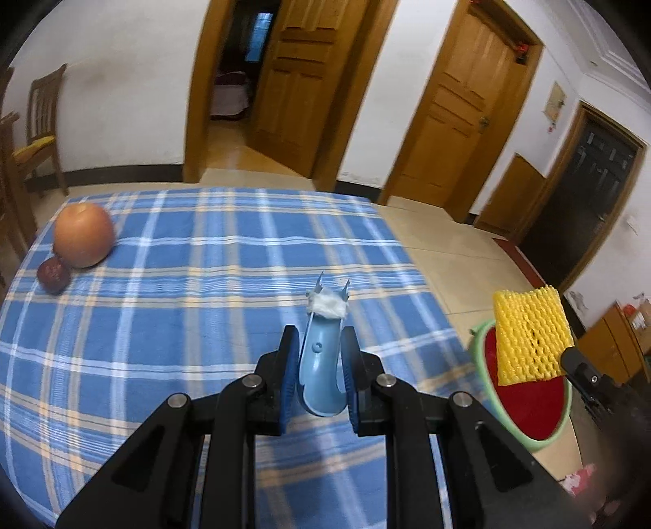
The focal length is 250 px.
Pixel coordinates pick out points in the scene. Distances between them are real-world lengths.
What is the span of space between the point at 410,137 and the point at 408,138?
0.062ft

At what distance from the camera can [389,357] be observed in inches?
8.44

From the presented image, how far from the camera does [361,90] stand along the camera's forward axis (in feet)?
3.760

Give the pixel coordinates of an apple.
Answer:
(84, 234)

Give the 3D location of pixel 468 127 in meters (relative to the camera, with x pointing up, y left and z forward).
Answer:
(1.188, -1.216, 1.583)

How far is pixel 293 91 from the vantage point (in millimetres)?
1490

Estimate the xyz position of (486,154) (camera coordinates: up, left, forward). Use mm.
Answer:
(995, -1415, 1653)

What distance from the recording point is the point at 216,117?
8.225 ft

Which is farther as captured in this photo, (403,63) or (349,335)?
(403,63)

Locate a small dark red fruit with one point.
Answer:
(53, 274)

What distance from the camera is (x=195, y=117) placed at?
3.517 feet

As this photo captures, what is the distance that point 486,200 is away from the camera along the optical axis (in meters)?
1.947

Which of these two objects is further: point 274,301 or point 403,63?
point 403,63

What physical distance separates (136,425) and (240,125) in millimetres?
3123

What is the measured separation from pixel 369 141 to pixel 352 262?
1.391 meters

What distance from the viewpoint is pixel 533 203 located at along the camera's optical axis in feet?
6.444

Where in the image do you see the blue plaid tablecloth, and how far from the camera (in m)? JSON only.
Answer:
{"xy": [183, 309], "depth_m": 0.192}

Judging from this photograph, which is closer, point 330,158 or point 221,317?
point 221,317

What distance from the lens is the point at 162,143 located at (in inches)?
43.96

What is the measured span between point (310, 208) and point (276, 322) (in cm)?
20.0
